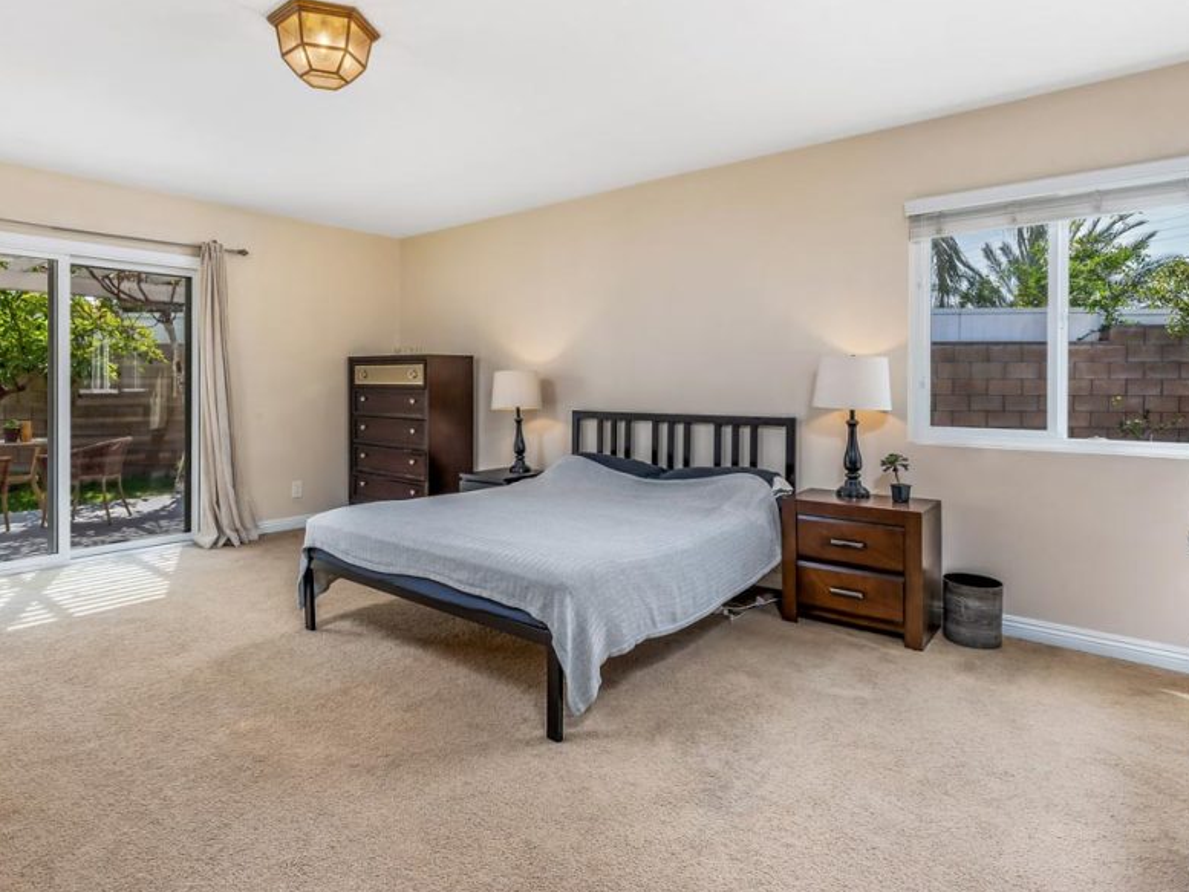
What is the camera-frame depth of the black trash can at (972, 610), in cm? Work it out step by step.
Opposite edges: (972, 573), (972, 648)
Actual size across the view ≈ 33.7 cm
Size in the image = 648 - 573 = 75 px
Focal length ≈ 730 px
Depth = focal length · actual size / size in the image = 730 · 33.7 / 75 = 328.0 cm
